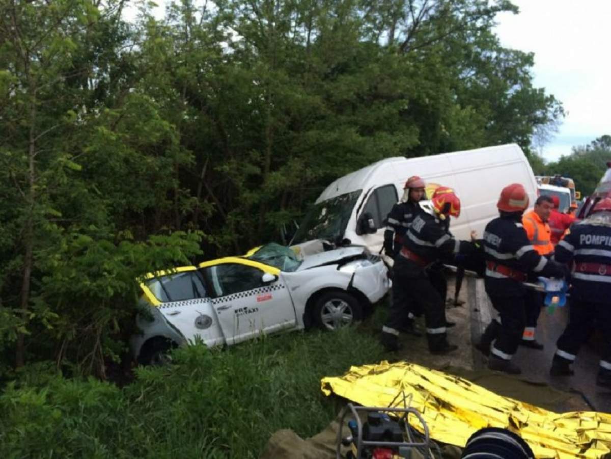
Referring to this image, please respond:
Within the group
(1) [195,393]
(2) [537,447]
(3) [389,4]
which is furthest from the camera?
(3) [389,4]

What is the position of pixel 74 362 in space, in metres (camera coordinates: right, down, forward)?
(-2.58, 1.48, 6.52)

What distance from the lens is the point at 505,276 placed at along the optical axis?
5.46 metres

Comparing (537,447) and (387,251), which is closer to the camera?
(537,447)

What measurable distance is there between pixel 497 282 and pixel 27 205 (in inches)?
183

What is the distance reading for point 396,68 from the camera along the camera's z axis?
13.0 meters

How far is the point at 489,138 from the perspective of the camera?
29812mm

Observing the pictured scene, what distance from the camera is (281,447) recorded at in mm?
3553

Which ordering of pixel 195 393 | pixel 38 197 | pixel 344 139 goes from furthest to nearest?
pixel 344 139 > pixel 38 197 > pixel 195 393

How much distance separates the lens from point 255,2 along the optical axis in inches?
460

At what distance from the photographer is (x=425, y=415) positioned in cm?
393

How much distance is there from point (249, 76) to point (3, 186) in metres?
6.26

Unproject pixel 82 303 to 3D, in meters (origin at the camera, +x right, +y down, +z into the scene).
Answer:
(-2.35, 0.78, 6.16)

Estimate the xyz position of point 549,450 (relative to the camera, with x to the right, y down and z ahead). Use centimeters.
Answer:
(150, 136, 361)

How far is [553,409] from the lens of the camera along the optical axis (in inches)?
183

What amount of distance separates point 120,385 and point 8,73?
3.83 meters

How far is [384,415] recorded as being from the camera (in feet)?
10.5

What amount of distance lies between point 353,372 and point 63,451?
7.25 feet

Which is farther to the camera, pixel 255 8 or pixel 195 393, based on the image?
pixel 255 8

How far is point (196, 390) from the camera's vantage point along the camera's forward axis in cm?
453

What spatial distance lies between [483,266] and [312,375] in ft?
8.31

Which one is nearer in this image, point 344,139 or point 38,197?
point 38,197

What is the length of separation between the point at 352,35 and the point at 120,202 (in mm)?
6135
